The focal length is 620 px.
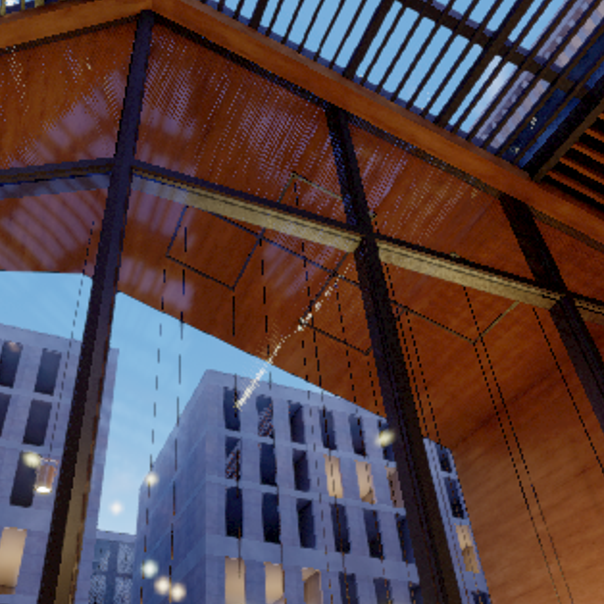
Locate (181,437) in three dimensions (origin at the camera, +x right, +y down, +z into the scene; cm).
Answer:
(-752, 843, 3670)

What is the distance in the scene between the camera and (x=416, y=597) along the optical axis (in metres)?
32.0

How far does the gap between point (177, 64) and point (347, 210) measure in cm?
273

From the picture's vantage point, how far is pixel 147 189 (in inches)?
180

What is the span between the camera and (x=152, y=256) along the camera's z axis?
8447 millimetres

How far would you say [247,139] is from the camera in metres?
7.19

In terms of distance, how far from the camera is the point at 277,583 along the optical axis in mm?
30848

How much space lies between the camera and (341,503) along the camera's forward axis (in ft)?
108

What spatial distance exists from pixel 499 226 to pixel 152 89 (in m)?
4.13

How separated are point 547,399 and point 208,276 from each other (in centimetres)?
473

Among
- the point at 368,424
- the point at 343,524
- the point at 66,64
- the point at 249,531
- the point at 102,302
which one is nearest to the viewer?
the point at 102,302

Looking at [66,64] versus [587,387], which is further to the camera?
[66,64]

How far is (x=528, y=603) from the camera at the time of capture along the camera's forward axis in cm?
773

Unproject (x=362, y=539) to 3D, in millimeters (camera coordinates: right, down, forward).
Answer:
(3073, 12591, 31979)

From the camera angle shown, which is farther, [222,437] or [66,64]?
[222,437]

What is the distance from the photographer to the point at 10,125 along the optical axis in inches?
266

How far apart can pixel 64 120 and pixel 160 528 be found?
3393 cm

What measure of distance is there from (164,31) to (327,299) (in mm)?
3739

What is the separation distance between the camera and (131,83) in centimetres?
518

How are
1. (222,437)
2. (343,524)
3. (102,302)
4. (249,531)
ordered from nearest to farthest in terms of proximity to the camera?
1. (102,302)
2. (249,531)
3. (222,437)
4. (343,524)

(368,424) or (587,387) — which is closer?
(587,387)

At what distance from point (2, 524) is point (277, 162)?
2362 centimetres

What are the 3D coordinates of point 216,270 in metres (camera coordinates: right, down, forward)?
(-1.21, -0.40, 8.41)
